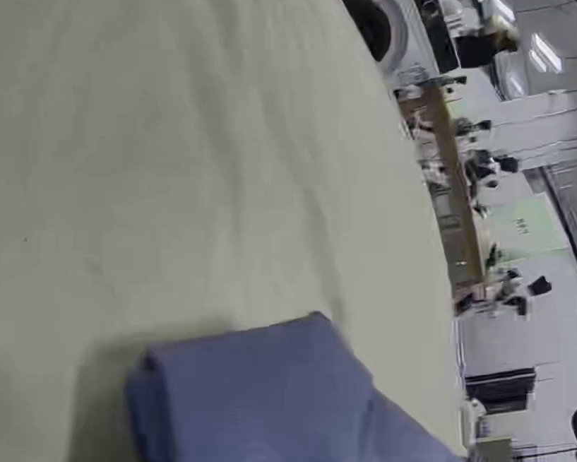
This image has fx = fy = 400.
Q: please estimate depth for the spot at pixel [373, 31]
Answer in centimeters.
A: 136.8 cm
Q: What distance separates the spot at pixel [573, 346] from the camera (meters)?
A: 4.408 m
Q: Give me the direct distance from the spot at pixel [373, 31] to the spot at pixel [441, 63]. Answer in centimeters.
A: 28.1 cm
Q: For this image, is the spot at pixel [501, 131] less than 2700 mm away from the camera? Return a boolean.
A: False
